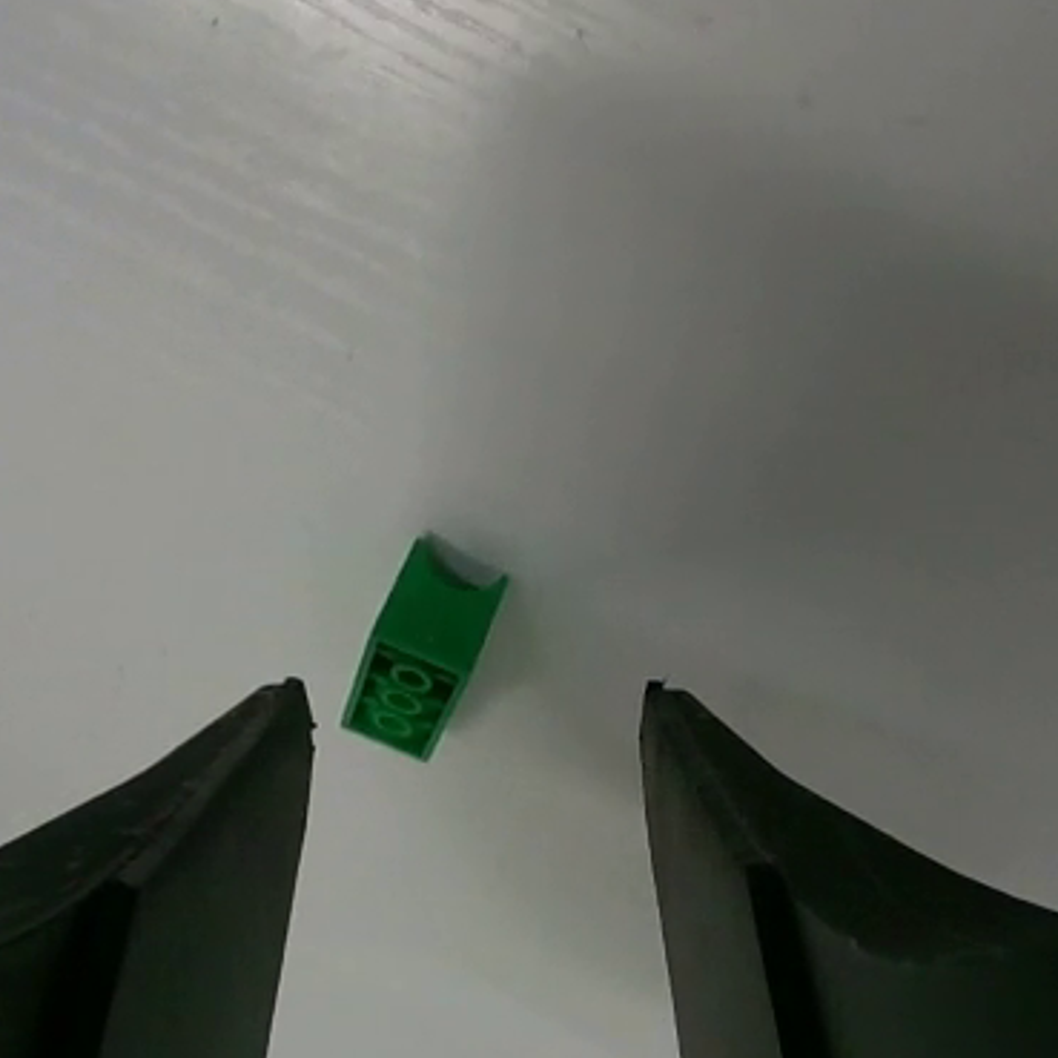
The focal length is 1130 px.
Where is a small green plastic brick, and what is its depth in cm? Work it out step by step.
Position in the image: (420, 649)
Edge pixels: (373, 625), (473, 668)
Apparent size = sqrt((473 - 373)^2 + (668 - 625)^2) = 109 px
Real size: about 1.6 cm
Distance = focal length * real size / apparent size = 1130 * 1.6 / 109 = 16.6 cm
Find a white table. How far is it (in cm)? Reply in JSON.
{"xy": [30, 236], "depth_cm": 15.8}
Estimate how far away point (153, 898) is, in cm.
8.9
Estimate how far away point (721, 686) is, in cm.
17.6
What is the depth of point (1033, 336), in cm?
14.0
